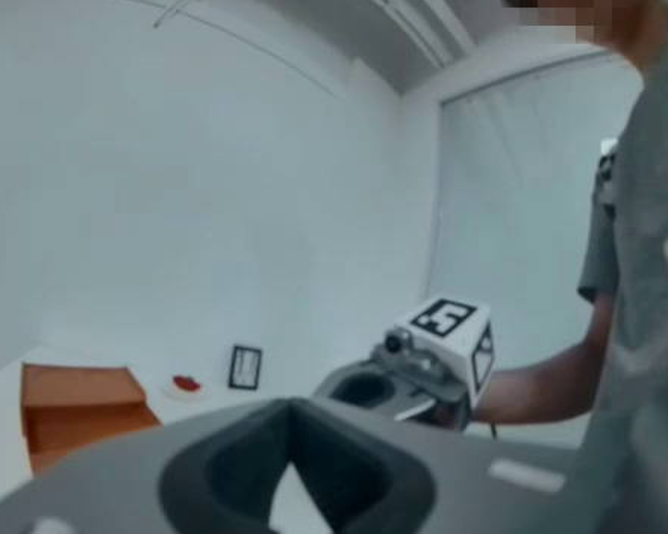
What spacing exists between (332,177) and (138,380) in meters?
1.041

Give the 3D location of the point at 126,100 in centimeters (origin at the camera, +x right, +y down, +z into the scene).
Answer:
(-65.7, -59.6, 48.5)

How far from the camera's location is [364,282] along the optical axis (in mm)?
1053

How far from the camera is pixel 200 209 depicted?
2.147 feet

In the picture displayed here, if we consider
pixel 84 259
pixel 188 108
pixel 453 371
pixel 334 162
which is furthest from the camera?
pixel 334 162

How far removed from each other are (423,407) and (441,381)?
0.089 ft

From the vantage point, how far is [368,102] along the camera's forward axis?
3.882ft

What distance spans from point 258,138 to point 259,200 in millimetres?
254

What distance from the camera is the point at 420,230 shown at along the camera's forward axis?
1032mm

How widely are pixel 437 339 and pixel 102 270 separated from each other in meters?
0.811

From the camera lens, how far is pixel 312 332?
0.897 metres

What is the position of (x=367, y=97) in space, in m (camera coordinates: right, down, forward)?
(0.223, -0.967, 1.182)

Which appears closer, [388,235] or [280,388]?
[280,388]

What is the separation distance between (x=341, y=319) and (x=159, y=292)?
715 mm

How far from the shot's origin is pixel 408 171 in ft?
3.870

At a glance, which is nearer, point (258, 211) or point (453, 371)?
point (453, 371)

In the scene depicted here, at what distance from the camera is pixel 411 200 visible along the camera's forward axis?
3.648 ft

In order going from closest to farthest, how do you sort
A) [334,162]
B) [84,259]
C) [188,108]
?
1. [84,259]
2. [188,108]
3. [334,162]

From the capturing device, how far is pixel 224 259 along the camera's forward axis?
0.702 meters

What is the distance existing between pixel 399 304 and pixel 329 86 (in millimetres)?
1107

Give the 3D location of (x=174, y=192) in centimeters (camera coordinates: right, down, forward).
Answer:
(-49.3, -25.0, 60.3)

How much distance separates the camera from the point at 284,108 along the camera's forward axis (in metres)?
0.858

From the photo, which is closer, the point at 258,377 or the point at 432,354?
the point at 432,354
